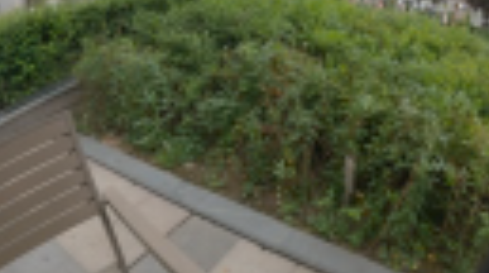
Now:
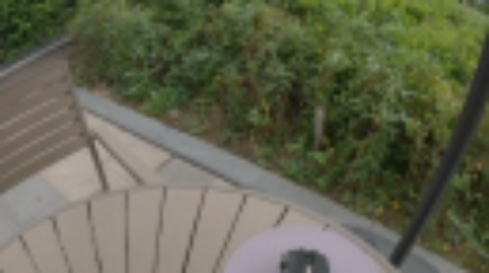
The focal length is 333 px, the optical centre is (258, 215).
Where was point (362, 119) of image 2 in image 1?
[396, 168]
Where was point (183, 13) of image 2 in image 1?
[194, 56]
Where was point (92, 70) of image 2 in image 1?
[100, 118]
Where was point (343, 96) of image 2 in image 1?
[374, 144]
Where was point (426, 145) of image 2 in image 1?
[467, 193]
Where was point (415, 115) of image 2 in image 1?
[453, 162]
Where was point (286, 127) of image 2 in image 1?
[312, 179]
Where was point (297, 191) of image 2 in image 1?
[328, 248]
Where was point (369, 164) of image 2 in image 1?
[407, 218]
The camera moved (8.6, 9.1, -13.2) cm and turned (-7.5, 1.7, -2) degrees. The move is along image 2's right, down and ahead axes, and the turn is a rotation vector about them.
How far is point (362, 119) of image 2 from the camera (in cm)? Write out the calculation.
Match in image 1: (396, 168)
Lens distortion: too large to triangulate
Depth ≈ 147.7 cm
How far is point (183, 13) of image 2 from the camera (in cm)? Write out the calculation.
Match in image 1: (194, 56)
Lens distortion: too large to triangulate
Depth ≈ 202.8 cm
